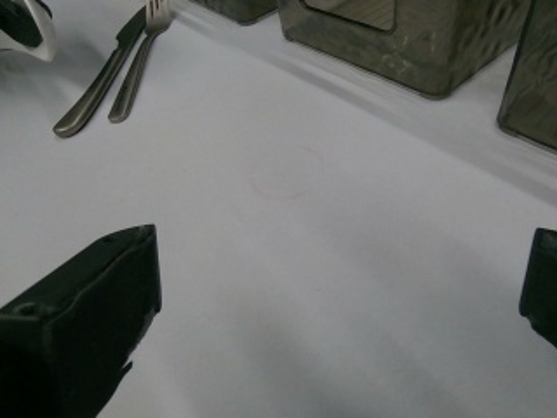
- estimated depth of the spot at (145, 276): 75 millimetres
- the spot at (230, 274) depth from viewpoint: 169 millimetres
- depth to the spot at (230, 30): 330 millimetres
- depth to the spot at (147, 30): 353 millimetres
